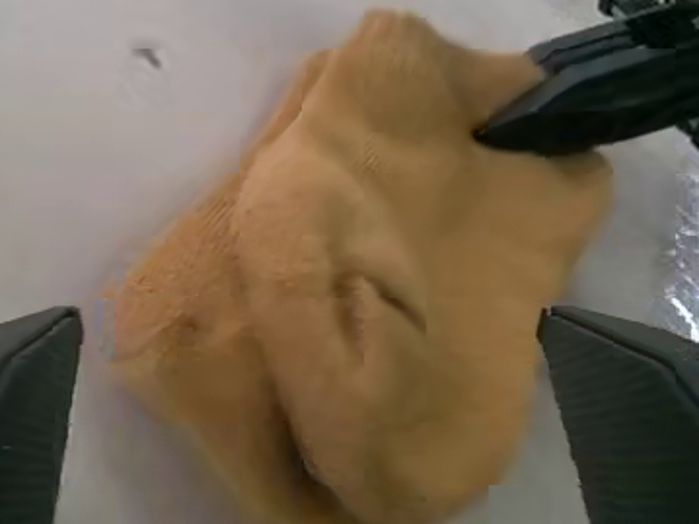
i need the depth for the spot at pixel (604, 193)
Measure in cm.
Approximately 23.6 centimeters.

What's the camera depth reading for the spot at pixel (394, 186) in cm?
Approximately 19.5 centimeters.

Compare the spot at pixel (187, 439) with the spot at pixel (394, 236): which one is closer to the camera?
The spot at pixel (187, 439).

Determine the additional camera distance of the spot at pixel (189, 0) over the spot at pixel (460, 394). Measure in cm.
Approximately 8.4 centimeters.

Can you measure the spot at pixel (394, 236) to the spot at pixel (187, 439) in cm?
Approximately 5.6 centimeters.

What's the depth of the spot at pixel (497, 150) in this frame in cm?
Approximately 22.9 centimeters.

